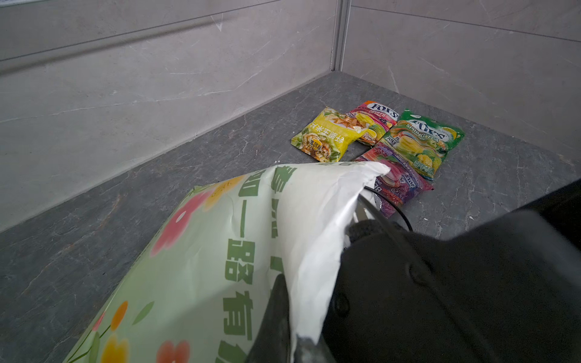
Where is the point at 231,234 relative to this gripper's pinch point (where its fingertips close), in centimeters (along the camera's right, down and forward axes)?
(-3.9, -1.1, 4.5)

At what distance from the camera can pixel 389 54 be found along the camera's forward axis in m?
0.668

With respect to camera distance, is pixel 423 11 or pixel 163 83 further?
pixel 423 11

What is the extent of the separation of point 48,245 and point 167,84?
349mm

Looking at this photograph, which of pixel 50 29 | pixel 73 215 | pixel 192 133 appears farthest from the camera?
pixel 192 133

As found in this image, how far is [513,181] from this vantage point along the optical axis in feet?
1.328

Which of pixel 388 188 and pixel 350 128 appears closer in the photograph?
pixel 388 188

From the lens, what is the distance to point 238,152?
1.603 ft

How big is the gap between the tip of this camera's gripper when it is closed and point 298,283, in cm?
2.0

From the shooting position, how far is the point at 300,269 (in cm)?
8.0

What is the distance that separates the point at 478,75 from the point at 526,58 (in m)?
0.084

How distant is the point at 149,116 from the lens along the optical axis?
46.5cm

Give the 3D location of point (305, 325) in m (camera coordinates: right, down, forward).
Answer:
(0.005, 0.046, 0.064)

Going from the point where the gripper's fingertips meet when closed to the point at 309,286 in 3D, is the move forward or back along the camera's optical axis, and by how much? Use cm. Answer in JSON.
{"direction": "back", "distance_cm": 1.8}

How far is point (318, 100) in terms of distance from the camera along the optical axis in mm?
636

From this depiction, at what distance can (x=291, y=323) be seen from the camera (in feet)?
0.221

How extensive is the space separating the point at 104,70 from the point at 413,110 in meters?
0.728

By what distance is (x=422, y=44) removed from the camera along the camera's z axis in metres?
0.594

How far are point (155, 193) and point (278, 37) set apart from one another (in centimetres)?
50.2

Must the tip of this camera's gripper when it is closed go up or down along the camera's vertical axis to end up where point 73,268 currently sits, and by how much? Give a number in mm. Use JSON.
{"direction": "down", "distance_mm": 92}

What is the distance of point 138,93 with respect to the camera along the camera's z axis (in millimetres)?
431

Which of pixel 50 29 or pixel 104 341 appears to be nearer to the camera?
pixel 104 341

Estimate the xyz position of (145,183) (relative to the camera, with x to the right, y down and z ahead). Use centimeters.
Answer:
(-30.7, 2.4, 43.0)

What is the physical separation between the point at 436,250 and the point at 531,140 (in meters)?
0.740

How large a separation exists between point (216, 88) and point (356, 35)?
523 millimetres

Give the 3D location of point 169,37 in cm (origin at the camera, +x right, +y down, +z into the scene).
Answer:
(-25.0, -26.0, 42.0)

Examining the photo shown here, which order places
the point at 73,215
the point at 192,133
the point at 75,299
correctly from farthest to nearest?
the point at 192,133
the point at 73,215
the point at 75,299
